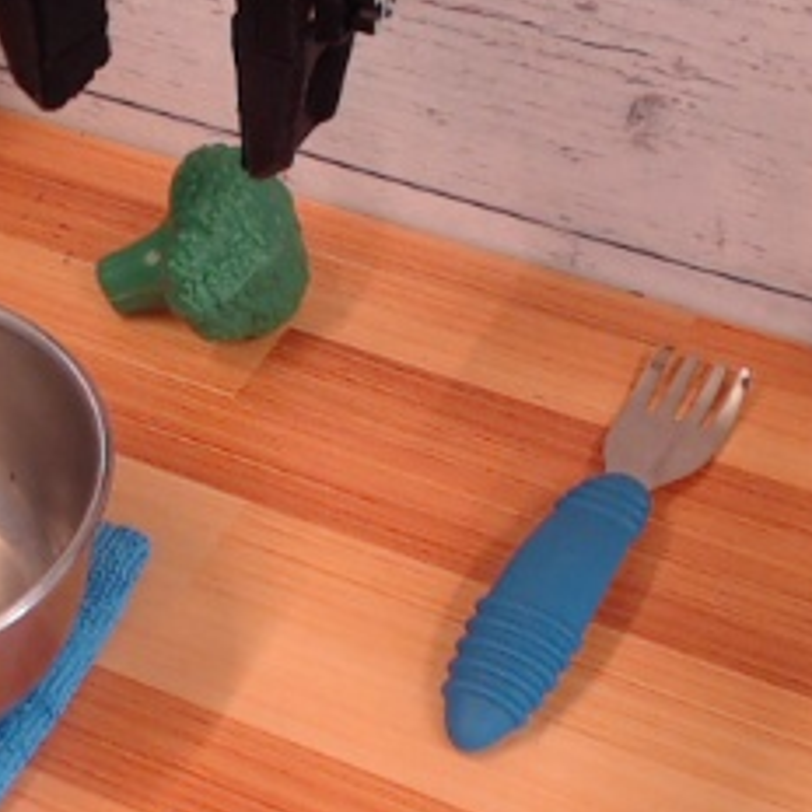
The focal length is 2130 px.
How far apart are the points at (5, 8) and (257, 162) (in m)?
0.063
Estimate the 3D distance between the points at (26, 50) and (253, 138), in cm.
5.6
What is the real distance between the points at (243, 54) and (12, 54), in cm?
6.3
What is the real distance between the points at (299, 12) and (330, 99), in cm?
4.3
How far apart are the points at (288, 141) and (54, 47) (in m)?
0.061
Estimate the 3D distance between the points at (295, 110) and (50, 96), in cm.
6.6
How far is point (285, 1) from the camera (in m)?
0.408
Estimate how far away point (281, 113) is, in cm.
43.0
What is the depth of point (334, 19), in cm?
41.8
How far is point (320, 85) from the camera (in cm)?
45.1
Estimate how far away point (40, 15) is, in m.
0.452
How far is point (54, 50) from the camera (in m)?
0.462
